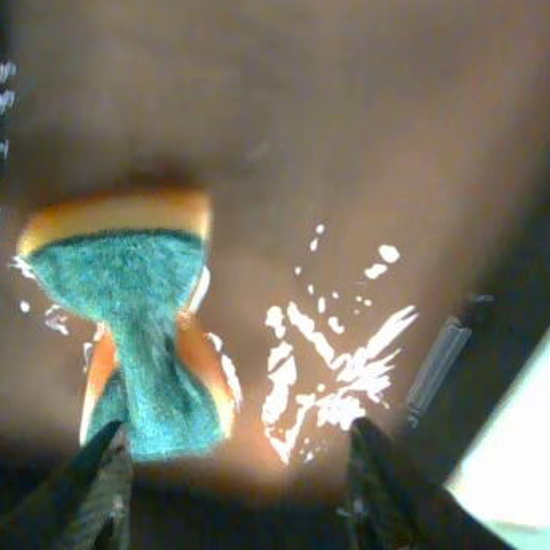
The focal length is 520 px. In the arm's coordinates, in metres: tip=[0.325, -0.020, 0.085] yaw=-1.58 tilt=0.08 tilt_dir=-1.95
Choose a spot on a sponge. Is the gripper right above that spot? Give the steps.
Sponge: pixel (109, 247)
Where the gripper would land: (219, 234)
Error right in the image ≈ -0.031 m
Error up in the image ≈ 0.010 m (measured parallel to the ground, though from here the point appears below the landing spot)
Image right, in the arm's axes = (cos(yaw), sin(yaw)) = (cos(-1.58), sin(-1.58)) = (-0.009, -1.000)
Image up, in the arm's axes = (-sin(yaw), cos(yaw)) = (1.000, -0.009)
Move = error right × image right + error up × image up = -0.031 × (-0.009, -1.000) + 0.010 × (1.000, -0.009) = (0.010, 0.031) m
Goal = tip + move = (0.325, -0.020) + (0.010, 0.031) = (0.335, 0.011) m
Distance to move = √(0.010² + 0.031²) = 0.033 m
Lined up (within 0.02 m)? 0.033 ≥ 0.02, so no
